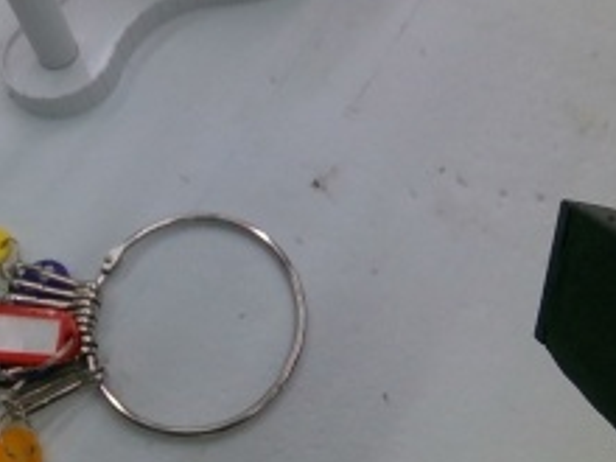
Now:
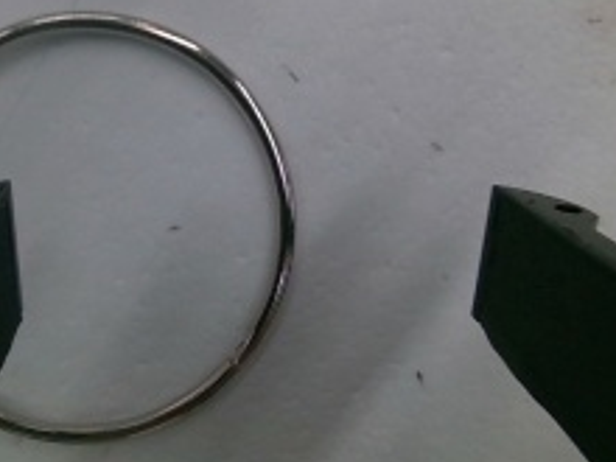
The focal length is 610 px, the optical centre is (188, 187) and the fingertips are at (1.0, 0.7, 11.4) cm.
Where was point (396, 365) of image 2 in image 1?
[371, 390]
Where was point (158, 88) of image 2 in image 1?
[233, 248]
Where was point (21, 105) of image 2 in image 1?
[166, 256]
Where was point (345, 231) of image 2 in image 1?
[332, 314]
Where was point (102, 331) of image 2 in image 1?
[202, 373]
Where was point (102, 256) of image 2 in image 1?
[203, 331]
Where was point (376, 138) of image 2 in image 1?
[343, 268]
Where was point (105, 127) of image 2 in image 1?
[207, 266]
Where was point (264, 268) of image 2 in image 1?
[290, 336]
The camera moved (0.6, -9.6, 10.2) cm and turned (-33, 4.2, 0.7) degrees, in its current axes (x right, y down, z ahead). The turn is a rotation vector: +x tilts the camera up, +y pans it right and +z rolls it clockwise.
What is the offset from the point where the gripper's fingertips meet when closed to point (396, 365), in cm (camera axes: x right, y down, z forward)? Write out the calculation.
Match in image 1: (371, 390)
Lens distortion: small
Corrected for the turn = (371, 390) rotated by (33, -4.2, -0.7) degrees = (319, 26)
Parallax in y = 26 - 365 = -339 px
Pixels from centre = 26 - 187 = -161 px
Depth = (focal length * move down - pixels from centre * move ahead) / parallax = (610 * (-9.6) - (-161) * 10.2) / (-339) = (-5856 - (-1642.2)) / (-339) = -4213.8 / (-339) = 12.4 cm
Right of the camera = (x - centre x) * depth / focal length = (396 - 188) * 12.4 / 610 = 4.2 cm
Down from the camera = (y - centre y) * depth / focal length = (365 - 187) * 12.4 / 610 = 3.6 cm
From the fingertips = (right, down, depth) - fingertips = (4.2, 3.6, 12.4) - (1.0, 0.7, 11.4) = (3.2, 2.9, 1.0) cm
Would closing now pinch that exact spot? no
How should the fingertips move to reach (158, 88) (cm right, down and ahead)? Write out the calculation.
Match in image 1: (233, 248)
Lens distortion: small
Corrected for the turn = (233, 248) rotated by (33, -4.2, -0.7) degrees = (188, -128)
Parallax in y = -128 - 88 = -216 px
Pixels from centre = -128 - 187 = -315 px
Depth = (focal length * move down - pixels from centre * move ahead) / parallax = (610 * (-9.6) - (-315) * 10.2) / (-216) = (-5856 - (-3213)) / (-216) = -2643 / (-216) = 12.2 cm
Right of the camera = (x - centre x) * depth / focal length = (158 - 188) * 12.2 / 610 = -0.6 cm
Down from the camera = (y - centre y) * depth / focal length = (88 - 187) * 12.2 / 610 = -2.0 cm
From the fingertips = (right, down, depth) - fingertips = (-0.6, -2.0, 12.2) - (1.0, 0.7, 11.4) = (-1.6, -2.7, 0.8) cm
Would closing now pinch that exact spot? no
